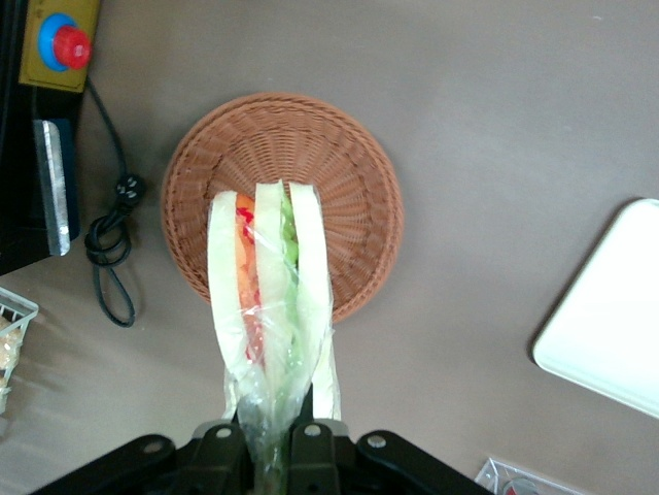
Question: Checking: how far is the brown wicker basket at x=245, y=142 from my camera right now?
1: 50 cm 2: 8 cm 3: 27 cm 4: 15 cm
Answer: 1

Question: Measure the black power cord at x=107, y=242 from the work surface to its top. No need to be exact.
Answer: 3 cm

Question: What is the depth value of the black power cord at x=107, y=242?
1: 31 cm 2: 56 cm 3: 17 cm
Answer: 2

